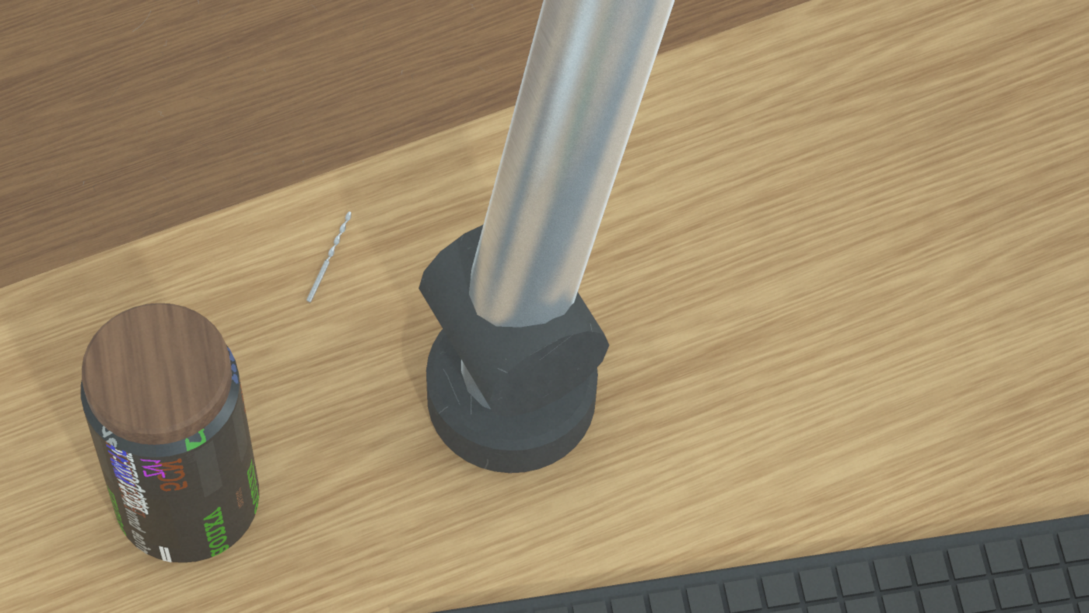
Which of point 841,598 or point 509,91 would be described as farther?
point 509,91

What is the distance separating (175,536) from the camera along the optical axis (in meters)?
1.246

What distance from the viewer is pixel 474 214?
1.383 meters

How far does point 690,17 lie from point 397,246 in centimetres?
124.9

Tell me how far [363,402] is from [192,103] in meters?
1.235

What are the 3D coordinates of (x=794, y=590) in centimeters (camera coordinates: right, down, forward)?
(12.4, 14.0, 126.4)

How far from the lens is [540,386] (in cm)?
124.1

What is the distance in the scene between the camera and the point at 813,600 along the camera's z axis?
1263mm

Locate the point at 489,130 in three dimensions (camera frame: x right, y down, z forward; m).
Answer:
(-0.030, -0.097, 1.409)

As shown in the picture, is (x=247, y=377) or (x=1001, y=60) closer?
(x=247, y=377)

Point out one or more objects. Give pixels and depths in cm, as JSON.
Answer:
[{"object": "jar", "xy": [170, 432], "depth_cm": 115.4}]

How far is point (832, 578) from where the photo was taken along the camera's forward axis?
126.7 cm

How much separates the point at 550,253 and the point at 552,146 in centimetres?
7.7

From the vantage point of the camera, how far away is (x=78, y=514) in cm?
129.3

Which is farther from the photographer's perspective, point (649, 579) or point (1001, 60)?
point (1001, 60)

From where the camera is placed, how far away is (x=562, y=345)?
121.6cm

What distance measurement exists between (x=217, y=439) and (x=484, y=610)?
0.170 meters

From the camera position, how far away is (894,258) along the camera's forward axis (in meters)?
1.376
